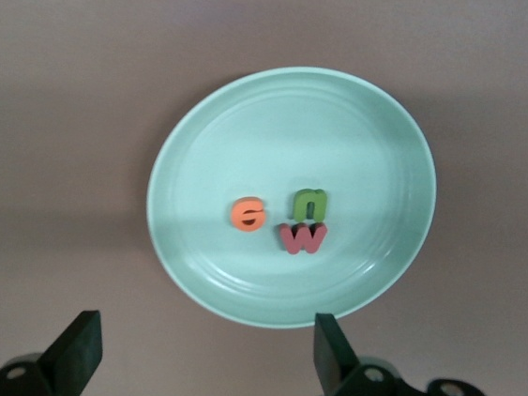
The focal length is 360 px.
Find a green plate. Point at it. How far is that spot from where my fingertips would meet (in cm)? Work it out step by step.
Where the fingertips would meet: pixel (211, 321), depth ≈ 16.4 cm
Green plate: pixel (292, 113), depth ≈ 24.4 cm
Forward = object depth - fingertip depth = 24.4 - 16.4 = 8.0 cm
Right of the fingertips ≈ 4.9 cm
Down from the fingertips ≈ -11.1 cm
Total distance = sqrt(forward^2 + right^2 + down^2) = sqrt(8.0^2 + 4.9^2 + (-11.1)^2) = 14.5 cm
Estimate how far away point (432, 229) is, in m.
0.29
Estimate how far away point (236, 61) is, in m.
0.24
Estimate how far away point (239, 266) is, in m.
0.29
